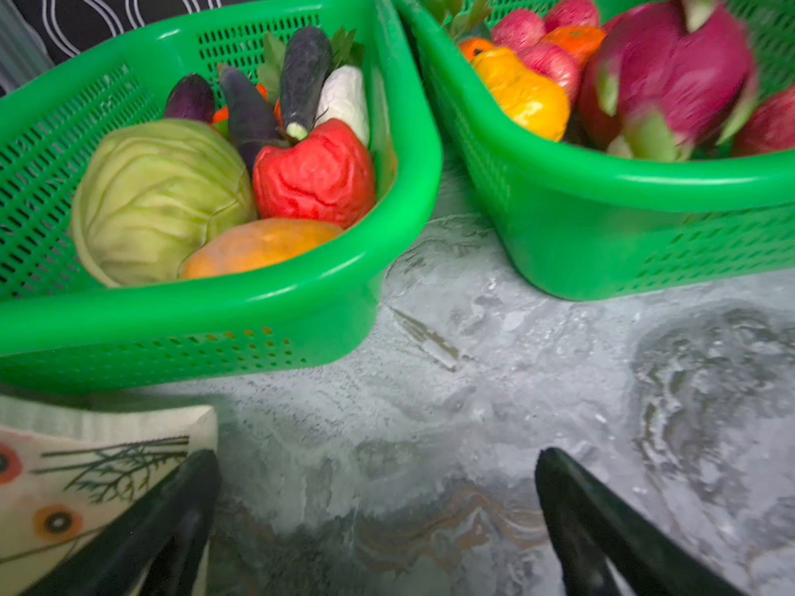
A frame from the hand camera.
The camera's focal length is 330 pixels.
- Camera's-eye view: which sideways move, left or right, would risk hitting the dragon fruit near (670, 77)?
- Right.
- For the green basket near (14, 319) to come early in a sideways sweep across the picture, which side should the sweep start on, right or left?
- Left.
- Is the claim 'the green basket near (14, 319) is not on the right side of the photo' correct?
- Yes.
